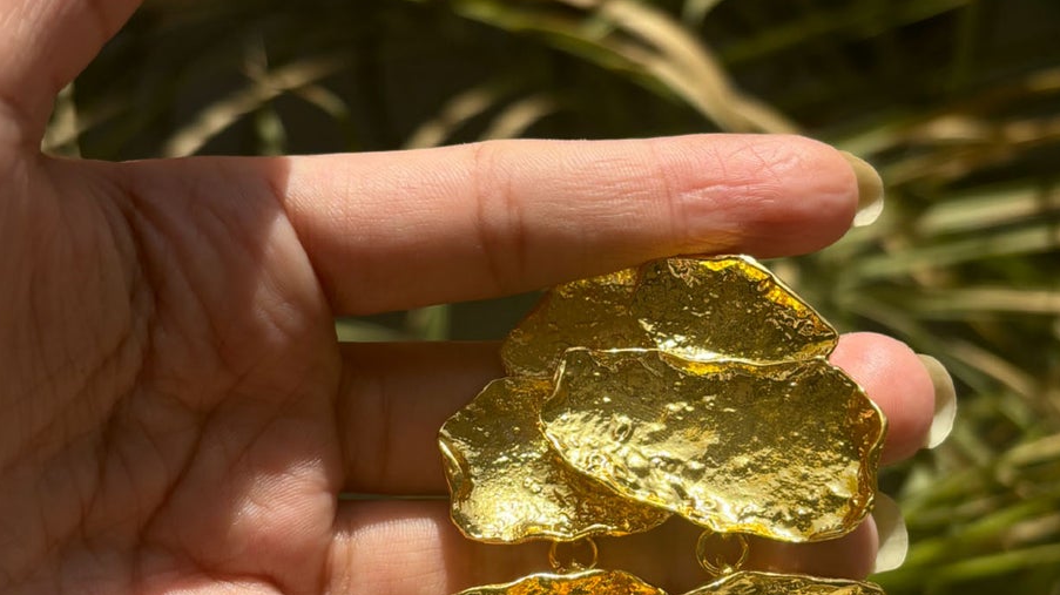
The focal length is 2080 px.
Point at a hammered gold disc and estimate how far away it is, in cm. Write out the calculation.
Position in the image: (721, 438)
Opposite edges: (541, 404), (873, 468)
Span in pixels = √((873 - 541)² + (468 - 404)²) = 338 px
True span ≈ 4.1 cm
Distance = focal length · true span / span in pixels = 2080 · 4.1 / 338 = 25.2 cm
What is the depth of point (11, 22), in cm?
21.7
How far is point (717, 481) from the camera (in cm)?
25.2
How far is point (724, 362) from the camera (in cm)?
25.3
